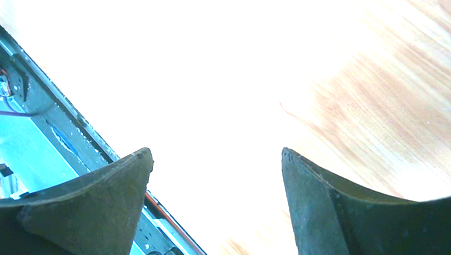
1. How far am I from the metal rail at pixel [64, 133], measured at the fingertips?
About 16.1 in
